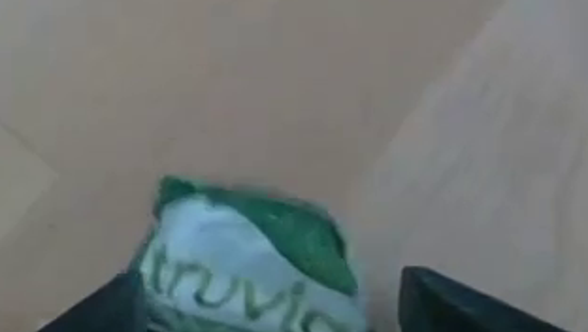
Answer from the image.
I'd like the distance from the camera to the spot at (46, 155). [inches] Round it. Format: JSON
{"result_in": 4}
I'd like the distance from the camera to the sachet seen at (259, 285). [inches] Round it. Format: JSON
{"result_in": 4}
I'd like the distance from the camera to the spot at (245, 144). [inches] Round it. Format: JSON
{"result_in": 5}
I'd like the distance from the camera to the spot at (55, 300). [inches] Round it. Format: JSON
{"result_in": 4}
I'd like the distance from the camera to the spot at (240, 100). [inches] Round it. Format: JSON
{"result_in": 5}
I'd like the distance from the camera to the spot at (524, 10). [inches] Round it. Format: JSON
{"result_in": 5}
